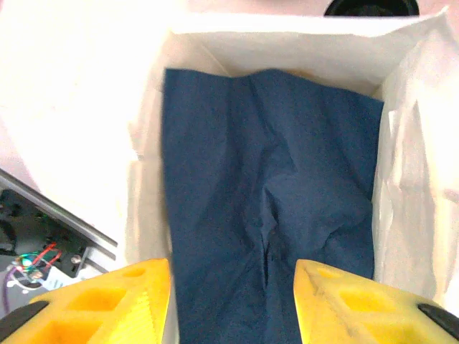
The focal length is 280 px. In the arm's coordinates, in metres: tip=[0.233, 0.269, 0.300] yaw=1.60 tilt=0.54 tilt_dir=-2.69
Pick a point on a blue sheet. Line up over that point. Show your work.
Blue sheet: pixel (272, 186)
Where the gripper would land: (265, 226)
Gap right in the image ~ 0.005 m
Gap up in the image ~ 0.026 m
Image right, in the arm's axes = (cos(yaw), sin(yaw)) = (cos(1.60), sin(1.60)) = (-0.029, 1.000)
Image up, in the arm's axes = (-sin(yaw), cos(yaw)) = (-1.000, -0.029)
Move = gap right * image right + gap up * image up = 0.005 * (-0.029, 1.000) + 0.026 * (-1.000, -0.029) = (-0.026, 0.004) m
New position = tip + move = (0.233, 0.269) + (-0.026, 0.004) = (0.207, 0.273) m
Distance to move = sqrt((-0.026)**2 + 0.004**2) = 0.026 m
Lined up before moving (within 0.02 m)? 0.026 >= 0.02, so no
